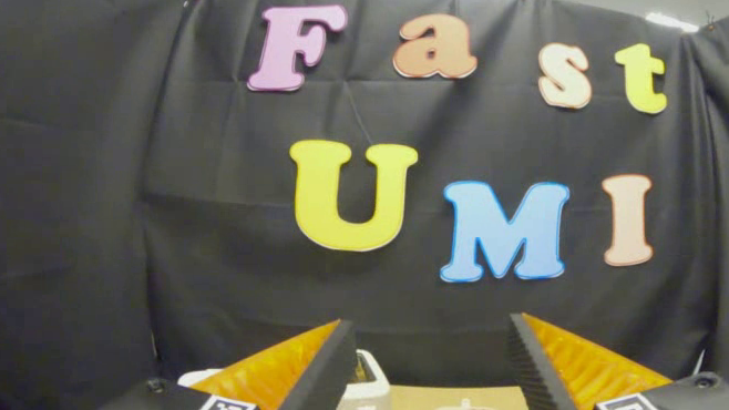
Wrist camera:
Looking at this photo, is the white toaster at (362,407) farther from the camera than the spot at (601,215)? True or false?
false
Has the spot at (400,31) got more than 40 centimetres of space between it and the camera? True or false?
true
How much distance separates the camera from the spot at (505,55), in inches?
35.4 inches
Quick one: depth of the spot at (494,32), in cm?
90.2 centimetres
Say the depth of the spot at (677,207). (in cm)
77.2 centimetres
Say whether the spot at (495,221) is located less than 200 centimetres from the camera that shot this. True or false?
true
